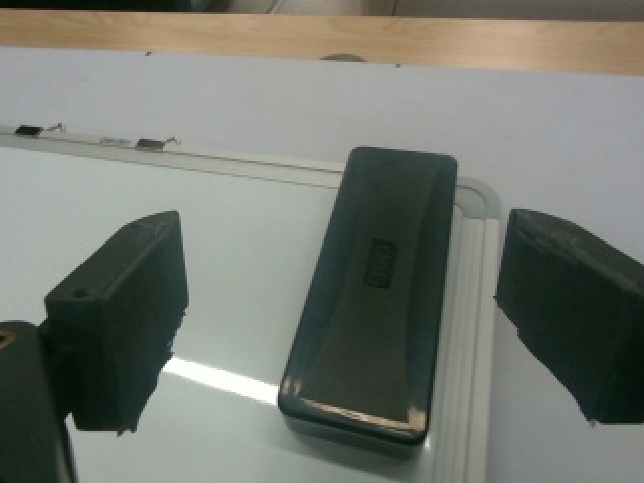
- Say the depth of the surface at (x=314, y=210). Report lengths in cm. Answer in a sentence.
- Looking through the camera, the surface at (x=314, y=210) is about 22.7 centimetres away.
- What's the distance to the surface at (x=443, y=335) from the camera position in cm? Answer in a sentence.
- The camera sees the surface at (x=443, y=335) at a depth of 18.0 centimetres.
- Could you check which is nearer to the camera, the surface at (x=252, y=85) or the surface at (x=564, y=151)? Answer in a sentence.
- Comparing the surface at (x=252, y=85) and the surface at (x=564, y=151), the smaller distance from the camera belongs to the surface at (x=564, y=151).
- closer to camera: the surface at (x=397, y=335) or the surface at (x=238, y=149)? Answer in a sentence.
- Between the surface at (x=397, y=335) and the surface at (x=238, y=149), the one closer to the camera is the surface at (x=397, y=335).
